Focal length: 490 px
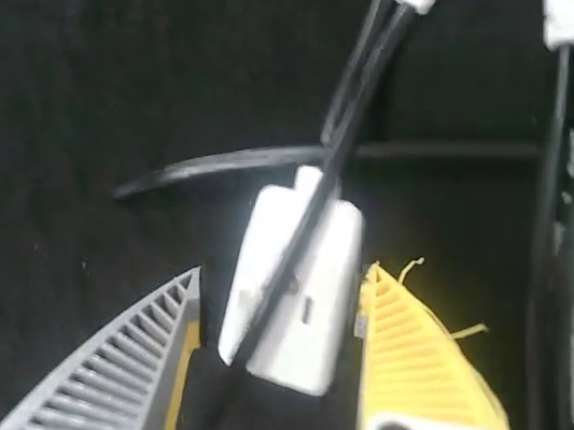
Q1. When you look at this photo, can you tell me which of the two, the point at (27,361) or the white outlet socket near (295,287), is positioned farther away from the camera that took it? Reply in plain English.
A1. Ranking the point at (27,361) and the white outlet socket near (295,287) by depth, the farther comes out as the point at (27,361).

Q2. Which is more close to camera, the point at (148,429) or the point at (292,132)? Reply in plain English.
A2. Looking at the point at (148,429) and the point at (292,132), the camera sits closer to the point at (148,429).

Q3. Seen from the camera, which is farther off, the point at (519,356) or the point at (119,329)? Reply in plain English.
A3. Ranking the point at (519,356) and the point at (119,329) by depth, the farther comes out as the point at (519,356).

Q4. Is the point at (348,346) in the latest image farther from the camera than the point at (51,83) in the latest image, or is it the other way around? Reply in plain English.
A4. Looking at the point at (348,346) in the latest image and the point at (51,83) in the latest image, the one further back is the point at (51,83) in the latest image.

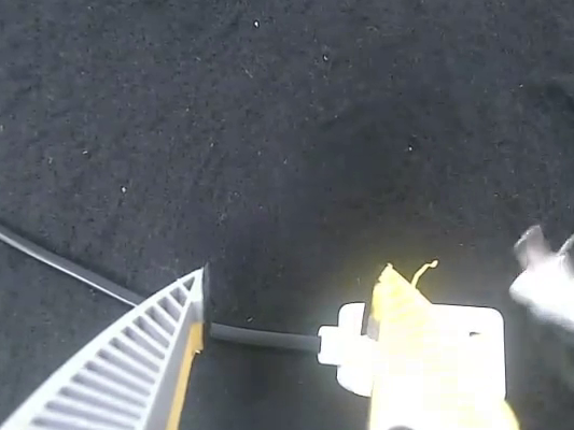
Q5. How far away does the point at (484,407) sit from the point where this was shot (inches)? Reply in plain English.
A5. The point at (484,407) has a depth from the camera of 3.2 in.

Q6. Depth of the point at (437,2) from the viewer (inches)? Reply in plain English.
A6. The point at (437,2) lies at roughly 8.2 in from the camera.

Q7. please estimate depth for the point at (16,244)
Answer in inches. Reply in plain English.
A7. The point at (16,244) appears at a camera distance of 5.8 in.

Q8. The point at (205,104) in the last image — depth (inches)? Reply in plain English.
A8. Measured from the camera, the point at (205,104) in the last image is 6.8 in away.

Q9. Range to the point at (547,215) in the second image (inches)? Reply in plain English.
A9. The camera depth at the point at (547,215) in the second image is 7.8 in.

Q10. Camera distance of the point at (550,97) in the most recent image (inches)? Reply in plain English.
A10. The camera depth at the point at (550,97) in the most recent image is 8.3 in.

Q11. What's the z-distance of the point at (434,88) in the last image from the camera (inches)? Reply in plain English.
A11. Looking through the camera, the point at (434,88) in the last image is about 7.8 in away.

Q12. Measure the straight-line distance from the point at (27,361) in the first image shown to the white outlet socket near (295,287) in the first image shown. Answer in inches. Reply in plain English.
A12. The vector from the point at (27,361) in the first image shown to the white outlet socket near (295,287) in the first image shown has a length of 4.4 in.

